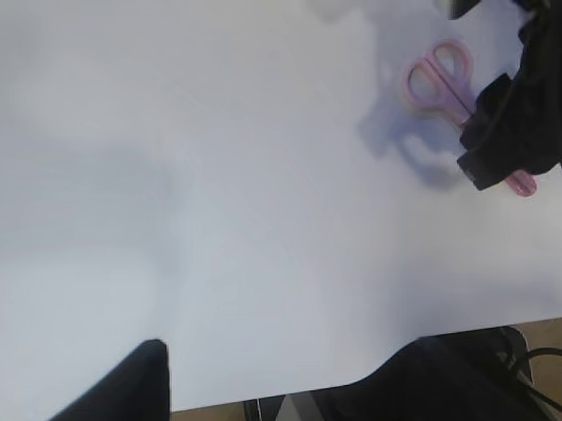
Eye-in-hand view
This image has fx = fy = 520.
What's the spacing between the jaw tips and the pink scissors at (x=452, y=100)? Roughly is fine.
Estimated at 0.30 meters.
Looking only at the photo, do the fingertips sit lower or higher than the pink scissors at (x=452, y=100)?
In the photo, the fingertips appear lower than the pink scissors at (x=452, y=100).
